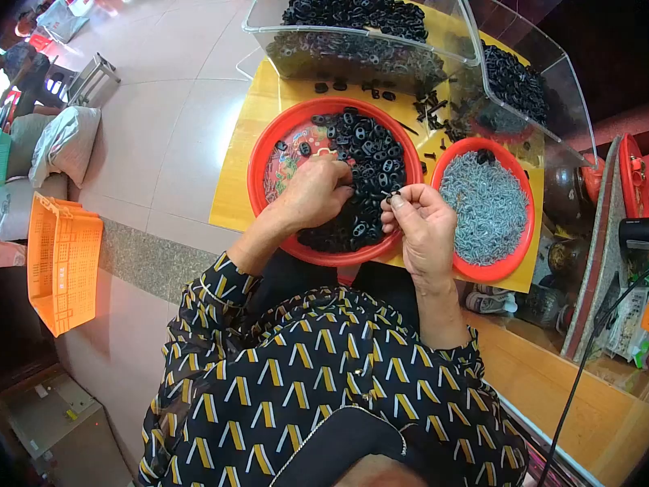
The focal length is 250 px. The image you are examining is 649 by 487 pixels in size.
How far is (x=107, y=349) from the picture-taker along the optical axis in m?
0.88

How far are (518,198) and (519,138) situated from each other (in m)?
0.13

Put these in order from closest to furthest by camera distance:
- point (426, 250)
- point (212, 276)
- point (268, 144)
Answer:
point (426, 250) < point (212, 276) < point (268, 144)

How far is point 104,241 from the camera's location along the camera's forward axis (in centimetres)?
88.4

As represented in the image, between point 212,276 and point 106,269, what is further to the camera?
point 106,269

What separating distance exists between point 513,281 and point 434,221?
284 mm

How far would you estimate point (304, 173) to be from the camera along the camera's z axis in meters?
0.27

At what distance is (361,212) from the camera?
0.33m

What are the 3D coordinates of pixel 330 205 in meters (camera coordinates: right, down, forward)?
(0.006, -0.042, 0.276)

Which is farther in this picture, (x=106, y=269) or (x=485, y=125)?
(x=106, y=269)

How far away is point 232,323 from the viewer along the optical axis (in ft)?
0.99

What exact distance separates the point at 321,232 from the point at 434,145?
0.23m

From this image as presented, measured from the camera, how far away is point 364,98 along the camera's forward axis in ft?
1.14

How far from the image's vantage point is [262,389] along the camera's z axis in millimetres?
180

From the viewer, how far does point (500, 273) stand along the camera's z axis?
0.36 m

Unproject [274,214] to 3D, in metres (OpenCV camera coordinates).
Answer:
(-0.054, -0.031, 0.264)

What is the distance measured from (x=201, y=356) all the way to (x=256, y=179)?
0.24 meters

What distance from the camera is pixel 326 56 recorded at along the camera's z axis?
33.0 centimetres

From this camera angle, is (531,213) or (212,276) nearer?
(212,276)

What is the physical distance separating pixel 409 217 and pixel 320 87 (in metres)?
0.26

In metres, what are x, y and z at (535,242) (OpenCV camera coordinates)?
(0.415, -0.001, 0.360)

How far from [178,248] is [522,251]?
3.531ft

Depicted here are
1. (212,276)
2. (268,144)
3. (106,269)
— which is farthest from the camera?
(106,269)
